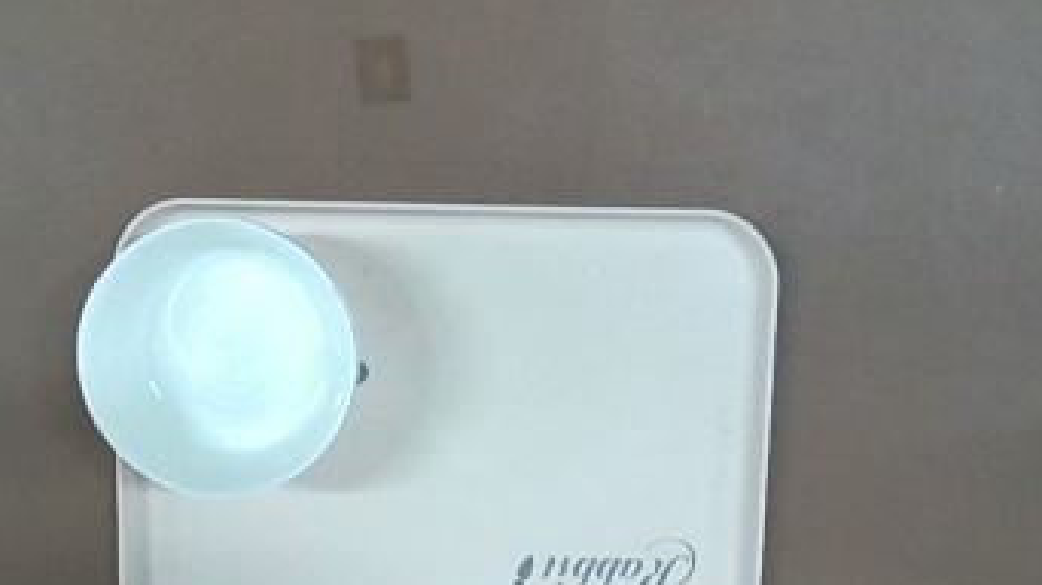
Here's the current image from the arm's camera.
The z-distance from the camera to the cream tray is 55.9 centimetres.
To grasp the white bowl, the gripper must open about 12.0 centimetres.
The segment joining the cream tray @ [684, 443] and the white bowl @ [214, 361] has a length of 22.2 centimetres.
